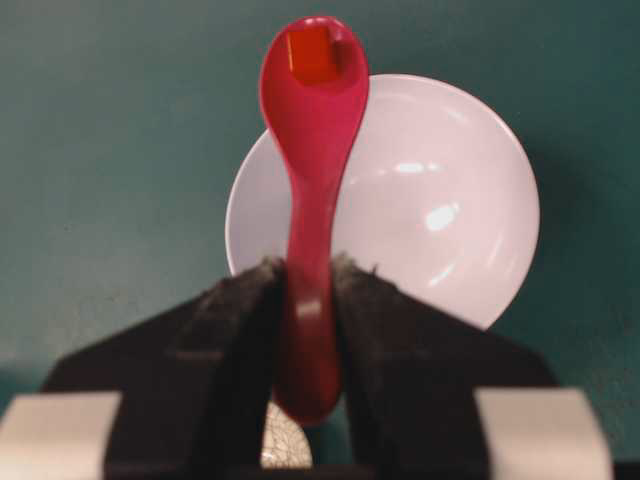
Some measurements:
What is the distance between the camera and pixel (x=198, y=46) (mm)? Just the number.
455
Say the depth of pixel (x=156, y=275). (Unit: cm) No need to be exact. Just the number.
41
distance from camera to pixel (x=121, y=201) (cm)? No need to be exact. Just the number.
43
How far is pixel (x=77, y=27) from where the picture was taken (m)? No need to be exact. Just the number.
0.49
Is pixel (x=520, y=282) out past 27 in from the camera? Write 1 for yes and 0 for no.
0
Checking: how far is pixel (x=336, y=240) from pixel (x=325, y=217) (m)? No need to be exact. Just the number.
0.21
